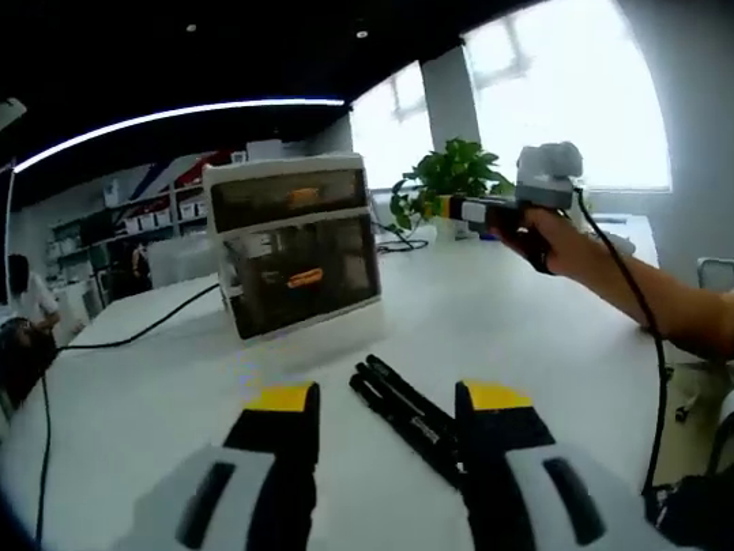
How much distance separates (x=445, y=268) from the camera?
59.7 centimetres

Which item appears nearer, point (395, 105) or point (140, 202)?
point (395, 105)

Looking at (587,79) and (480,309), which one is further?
(587,79)

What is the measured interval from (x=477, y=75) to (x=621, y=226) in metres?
2.13

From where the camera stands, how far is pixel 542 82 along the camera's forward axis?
160.2cm

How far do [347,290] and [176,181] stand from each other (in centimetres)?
530.7

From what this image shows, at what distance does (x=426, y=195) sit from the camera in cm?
96.2

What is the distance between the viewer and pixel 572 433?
12.8 centimetres

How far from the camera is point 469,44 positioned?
6.503 ft

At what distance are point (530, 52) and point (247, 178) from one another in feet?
8.52

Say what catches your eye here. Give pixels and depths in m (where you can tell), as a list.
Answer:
- black cable (116, 344)
- white desk (184, 406): 0.214 m

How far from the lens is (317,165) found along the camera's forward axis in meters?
0.37

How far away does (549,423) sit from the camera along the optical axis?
0.14 metres

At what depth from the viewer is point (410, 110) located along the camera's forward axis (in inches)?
118.65

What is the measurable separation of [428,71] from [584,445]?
339.5cm

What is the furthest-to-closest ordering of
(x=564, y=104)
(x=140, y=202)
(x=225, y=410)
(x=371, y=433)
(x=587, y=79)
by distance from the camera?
1. (x=140, y=202)
2. (x=564, y=104)
3. (x=587, y=79)
4. (x=225, y=410)
5. (x=371, y=433)

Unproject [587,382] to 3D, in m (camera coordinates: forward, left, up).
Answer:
(0.167, -0.175, -0.089)

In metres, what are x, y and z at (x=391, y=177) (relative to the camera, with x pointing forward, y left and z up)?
(3.645, -0.322, 1.300)
